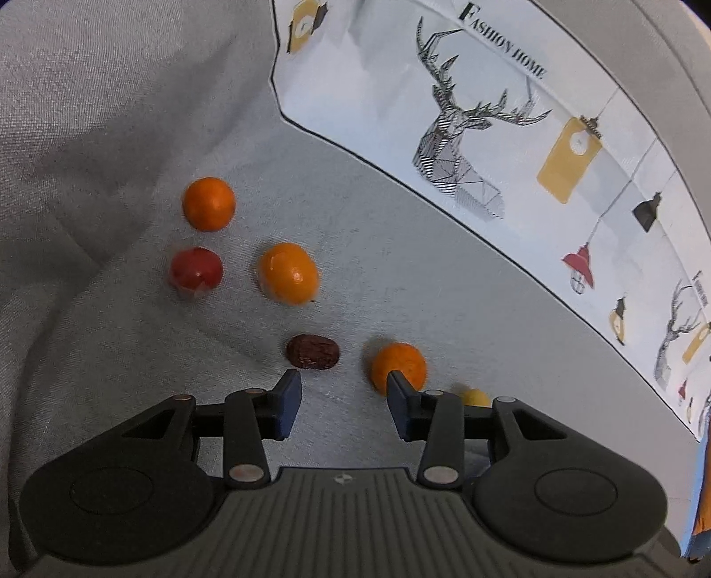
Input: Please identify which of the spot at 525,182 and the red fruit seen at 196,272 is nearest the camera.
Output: red fruit seen at 196,272
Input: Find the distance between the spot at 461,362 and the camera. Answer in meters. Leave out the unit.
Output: 0.265
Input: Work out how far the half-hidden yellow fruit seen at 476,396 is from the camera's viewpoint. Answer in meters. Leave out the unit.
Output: 0.238
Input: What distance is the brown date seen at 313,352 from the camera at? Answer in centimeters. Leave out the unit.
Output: 20.2
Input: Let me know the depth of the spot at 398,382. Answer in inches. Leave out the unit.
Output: 5.0
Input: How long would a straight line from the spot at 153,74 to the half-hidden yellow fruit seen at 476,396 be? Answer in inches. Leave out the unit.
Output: 11.9
